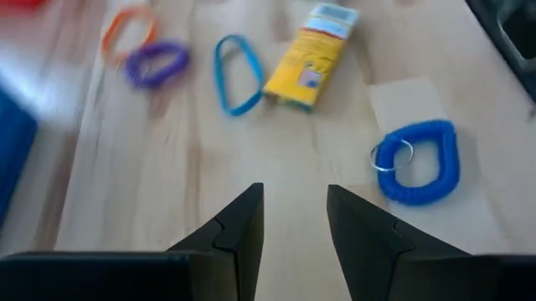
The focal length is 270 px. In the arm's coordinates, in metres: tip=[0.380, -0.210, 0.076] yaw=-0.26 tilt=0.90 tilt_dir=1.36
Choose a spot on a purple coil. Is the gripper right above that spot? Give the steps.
Purple coil: pixel (157, 64)
Spot straight below the gripper: (294, 235)
Error right in the image ≈ -0.108 m
Error up in the image ≈ 0.141 m
Image right, in the arm's axes = (cos(yaw), sin(yaw)) = (cos(-0.26), sin(-0.26)) = (0.966, -0.257)
Image up, in the arm's axes = (-sin(yaw), cos(yaw)) = (0.257, 0.966)
Move = error right × image right + error up × image up = -0.108 × (0.966, -0.257) + 0.141 × (0.257, 0.966) = (-0.068, 0.164) m
Target = tip + move = (0.380, -0.210) + (-0.068, 0.164) = (0.312, -0.046) m
Distance to move = √((-0.068)² + 0.164²) = 0.178 m
Lined up (within 0.02 m)? 0.178 ≥ 0.02, so no
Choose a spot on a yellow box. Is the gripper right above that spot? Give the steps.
Yellow box: pixel (311, 57)
Spot straight below the gripper: (294, 235)
Error right in the image ≈ 0.018 m
Error up in the image ≈ 0.116 m
Image right, in the arm's axes = (cos(yaw), sin(yaw)) = (cos(-0.26), sin(-0.26)) = (0.966, -0.257)
Image up, in the arm's axes = (-sin(yaw), cos(yaw)) = (0.257, 0.966)
Move = error right × image right + error up × image up = 0.018 × (0.966, -0.257) + 0.116 × (0.257, 0.966) = (0.047, 0.107) m
Target = tip + move = (0.380, -0.210) + (0.047, 0.107) = (0.427, -0.103) m
Distance to move = √(0.047² + 0.107²) = 0.117 m
Lined up (within 0.02 m)? 0.117 ≥ 0.02, so no
